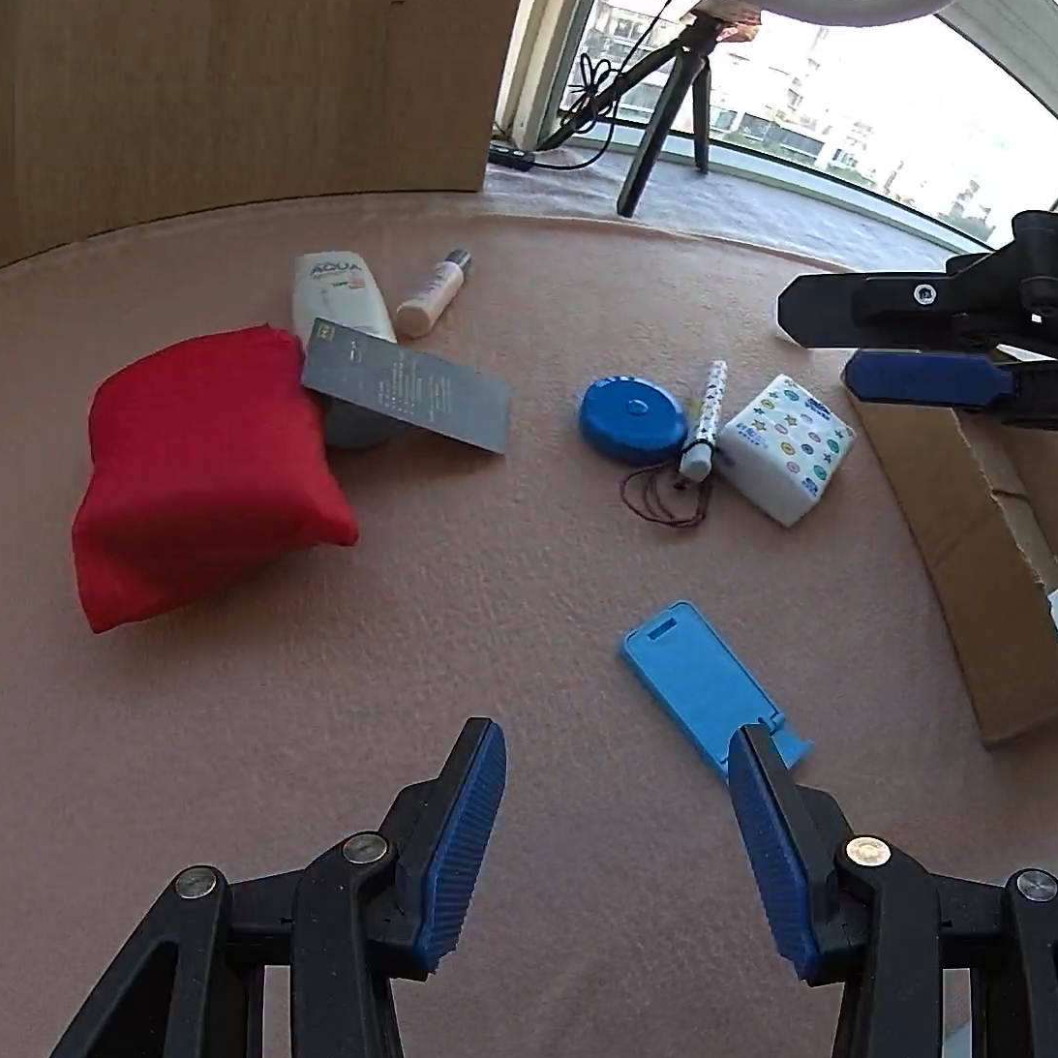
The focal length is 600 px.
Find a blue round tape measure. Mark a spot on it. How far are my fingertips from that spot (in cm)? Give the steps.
Where the fingertips would meet: pixel (615, 731), depth ≈ 13.1 cm
Blue round tape measure: pixel (632, 421), depth ≈ 26.7 cm
Ahead = object depth - fingertip depth = 26.7 - 13.1 = 13.6 cm
Right of the fingertips ≈ 0.7 cm
Down from the fingertips ≈ -10.5 cm
Total distance = √(ahead² + right² + down²) = √(13.6² + 0.7² + (-10.5)²) = 17.2 cm
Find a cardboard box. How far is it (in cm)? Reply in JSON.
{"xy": [1036, 618], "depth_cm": 22.3}
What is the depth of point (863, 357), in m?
0.167
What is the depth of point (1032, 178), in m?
0.626
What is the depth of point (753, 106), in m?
0.512
